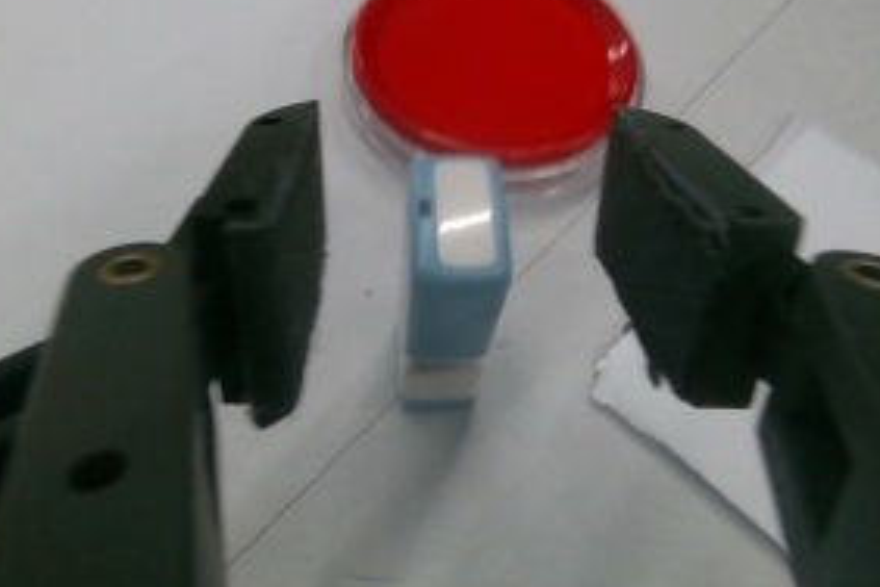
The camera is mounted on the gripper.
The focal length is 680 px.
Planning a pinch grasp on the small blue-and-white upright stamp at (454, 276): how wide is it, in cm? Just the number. 1.4
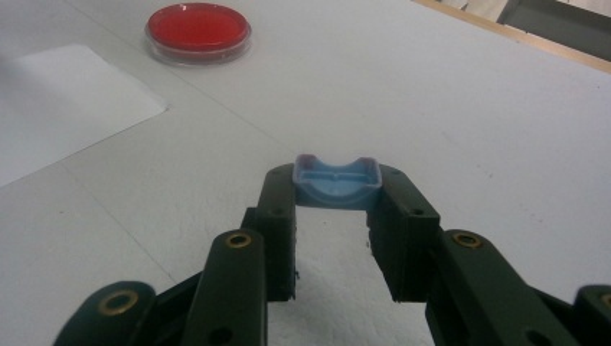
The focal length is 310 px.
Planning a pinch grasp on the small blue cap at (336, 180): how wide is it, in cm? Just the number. 1.1
